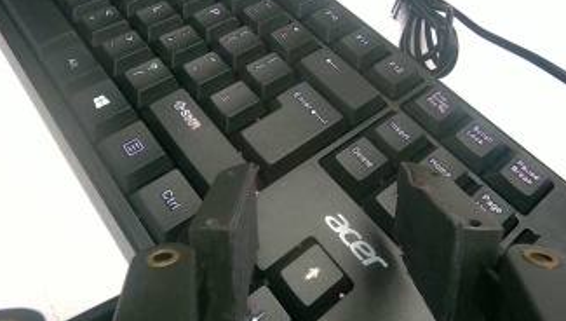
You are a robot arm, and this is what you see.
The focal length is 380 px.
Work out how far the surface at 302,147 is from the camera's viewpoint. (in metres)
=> 0.128 m
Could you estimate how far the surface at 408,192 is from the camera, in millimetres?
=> 87 mm
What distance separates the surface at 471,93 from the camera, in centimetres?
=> 17.6 cm
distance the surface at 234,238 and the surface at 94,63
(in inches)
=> 4.3 in
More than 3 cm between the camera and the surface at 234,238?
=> yes
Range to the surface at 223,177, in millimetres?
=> 89 mm
